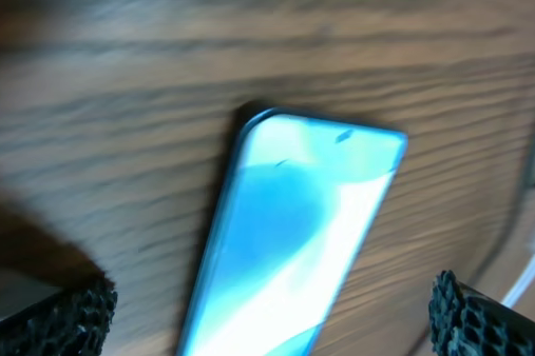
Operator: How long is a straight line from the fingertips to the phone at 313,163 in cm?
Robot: 4.2 cm.
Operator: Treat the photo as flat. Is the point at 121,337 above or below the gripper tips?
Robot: Below.
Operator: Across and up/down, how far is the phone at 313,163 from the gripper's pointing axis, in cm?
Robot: Right by 1.4 cm, up by 2.6 cm.
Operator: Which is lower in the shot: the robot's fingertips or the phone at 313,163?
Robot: The robot's fingertips.
